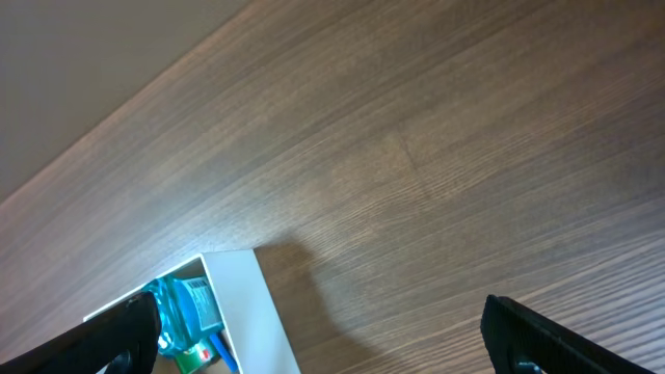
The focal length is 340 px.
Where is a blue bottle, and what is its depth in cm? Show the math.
Location: (190, 316)
Endpoints: (172, 276), (193, 345)
Size in pixels = sqrt((193 - 172)^2 + (345 - 276)^2) = 72 px
Actual size: about 7.2 cm
Distance = focal length * actual size / size in pixels = 340 * 7.2 / 72 = 34.0 cm
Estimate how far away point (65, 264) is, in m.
0.556
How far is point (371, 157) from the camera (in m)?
0.405
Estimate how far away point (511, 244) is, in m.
0.343
